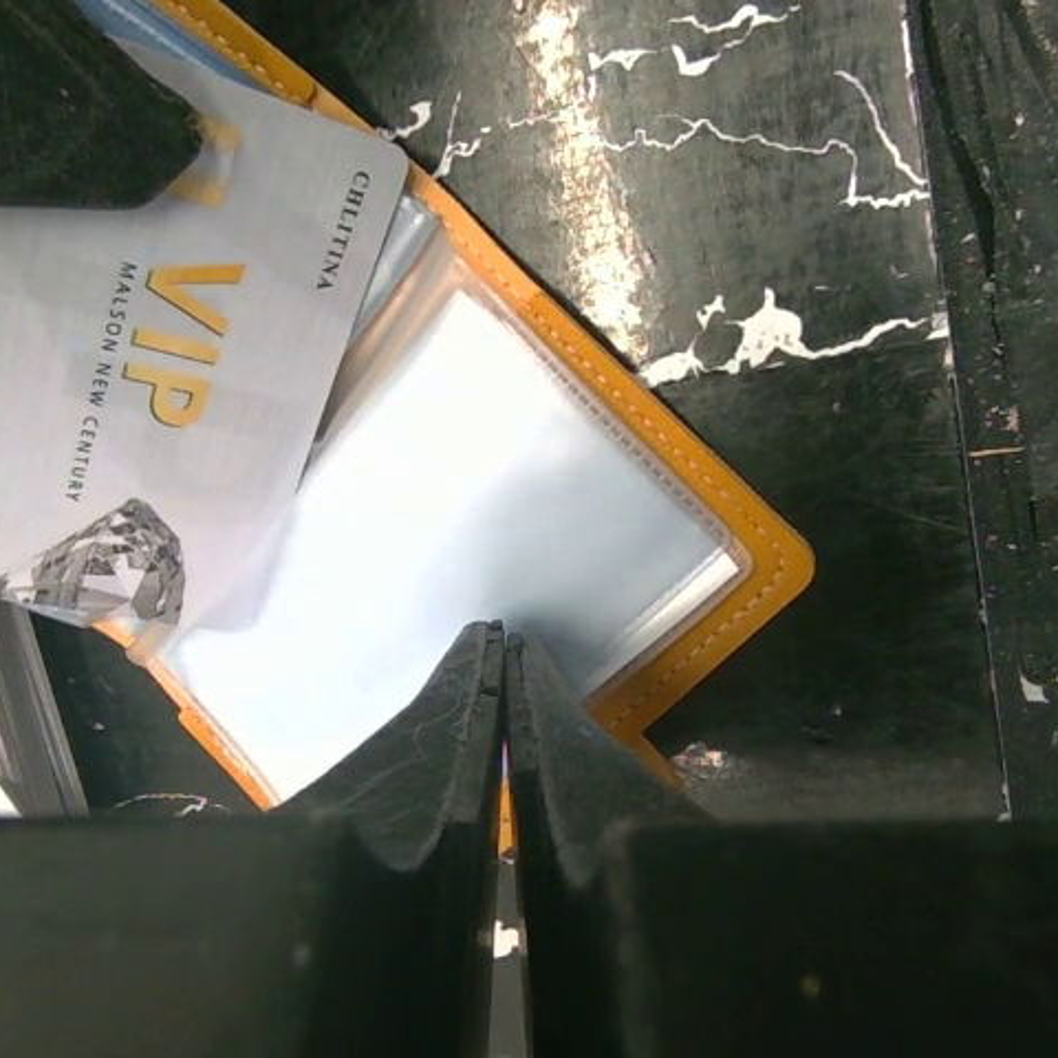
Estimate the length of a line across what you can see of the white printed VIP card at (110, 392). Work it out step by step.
Actual size ≈ 8.4 cm
Edge pixels: (33, 610), (222, 80)
Apparent size = √((222 − 33)² + (610 − 80)²) = 563 px
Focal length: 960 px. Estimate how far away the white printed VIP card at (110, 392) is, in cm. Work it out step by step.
Distance from the camera = focal length × actual size ÷ apparent size = 960 × 8.4 ÷ 563 = 14.3 cm
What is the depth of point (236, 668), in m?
0.170
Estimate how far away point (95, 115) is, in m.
0.111
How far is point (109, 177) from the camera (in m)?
0.116
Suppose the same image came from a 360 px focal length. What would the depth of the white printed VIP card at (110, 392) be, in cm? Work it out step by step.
Distance from the camera = focal length × actual size ÷ apparent size = 360 × 8.4 ÷ 563 = 5.4 cm
